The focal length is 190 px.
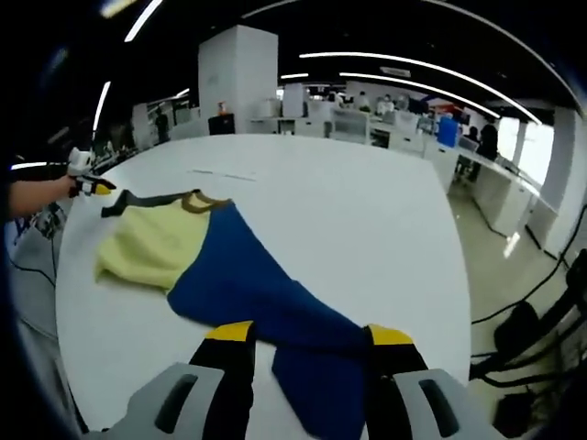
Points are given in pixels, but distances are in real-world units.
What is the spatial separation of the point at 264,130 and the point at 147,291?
3.243m

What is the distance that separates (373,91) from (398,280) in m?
6.638

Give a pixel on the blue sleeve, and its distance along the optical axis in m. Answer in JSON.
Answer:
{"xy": [257, 289], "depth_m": 0.192}

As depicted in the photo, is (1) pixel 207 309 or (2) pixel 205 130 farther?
(2) pixel 205 130

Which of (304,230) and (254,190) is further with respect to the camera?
(254,190)

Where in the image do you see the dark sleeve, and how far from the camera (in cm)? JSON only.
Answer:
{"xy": [138, 198], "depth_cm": 40.0}

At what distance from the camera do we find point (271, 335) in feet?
0.500

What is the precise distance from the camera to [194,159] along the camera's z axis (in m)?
0.644

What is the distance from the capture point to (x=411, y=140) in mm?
1651

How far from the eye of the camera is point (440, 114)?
12.972 feet

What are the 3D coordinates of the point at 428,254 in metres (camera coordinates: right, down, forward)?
(0.181, 0.028, 0.241)

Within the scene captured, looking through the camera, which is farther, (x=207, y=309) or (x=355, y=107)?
(x=355, y=107)

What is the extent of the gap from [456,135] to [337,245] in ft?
7.834

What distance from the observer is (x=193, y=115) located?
8.826ft

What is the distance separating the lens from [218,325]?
0.162 meters

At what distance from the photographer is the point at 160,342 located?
5.28 inches

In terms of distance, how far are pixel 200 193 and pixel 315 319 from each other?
14.45 inches

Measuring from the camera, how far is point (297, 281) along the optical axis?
204 mm

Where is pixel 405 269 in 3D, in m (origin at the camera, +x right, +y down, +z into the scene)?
(0.130, 0.043, 0.222)
